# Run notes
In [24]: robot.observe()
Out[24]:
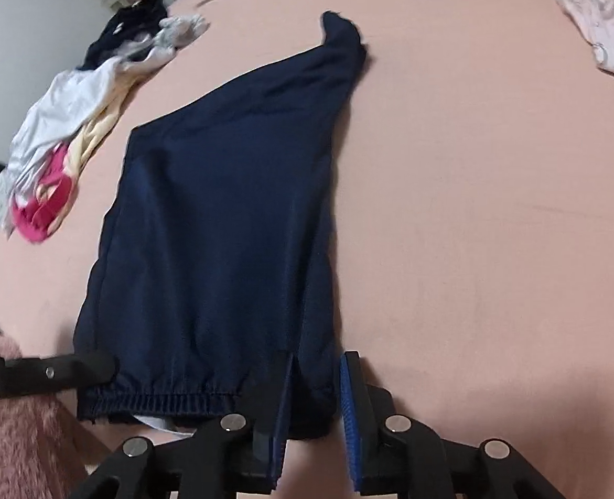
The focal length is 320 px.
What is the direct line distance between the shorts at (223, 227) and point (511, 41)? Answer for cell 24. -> 243 mm.
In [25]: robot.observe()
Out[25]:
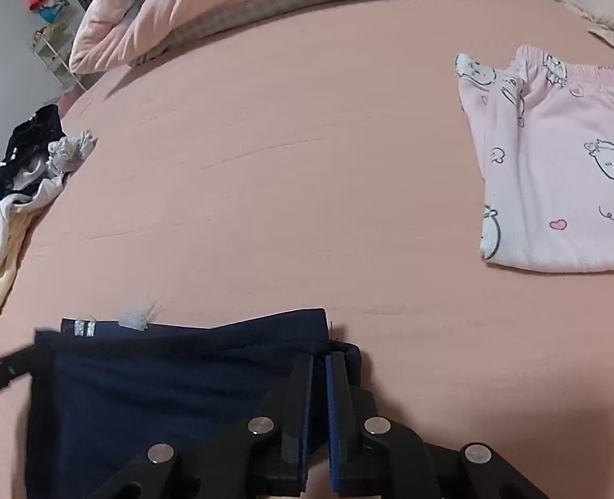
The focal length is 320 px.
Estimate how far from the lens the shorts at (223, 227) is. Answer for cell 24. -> 163 mm.
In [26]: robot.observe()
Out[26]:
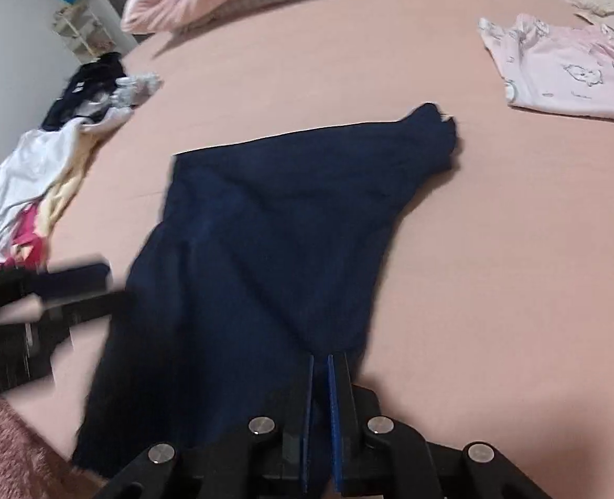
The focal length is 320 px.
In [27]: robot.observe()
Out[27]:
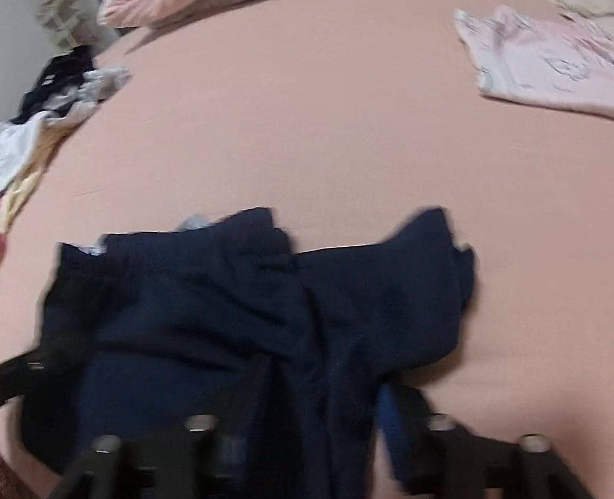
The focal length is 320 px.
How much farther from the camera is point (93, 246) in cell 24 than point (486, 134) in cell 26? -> 37 mm.
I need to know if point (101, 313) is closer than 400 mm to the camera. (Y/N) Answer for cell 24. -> Y.
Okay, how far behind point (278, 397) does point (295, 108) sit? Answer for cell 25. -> 183 mm.
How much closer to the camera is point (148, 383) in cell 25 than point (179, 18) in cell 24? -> 250 mm.
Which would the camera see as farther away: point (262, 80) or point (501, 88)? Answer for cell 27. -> Point (262, 80).
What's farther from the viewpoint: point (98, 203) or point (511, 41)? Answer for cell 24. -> Point (98, 203).
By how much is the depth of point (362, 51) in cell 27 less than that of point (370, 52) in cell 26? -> 45 mm.
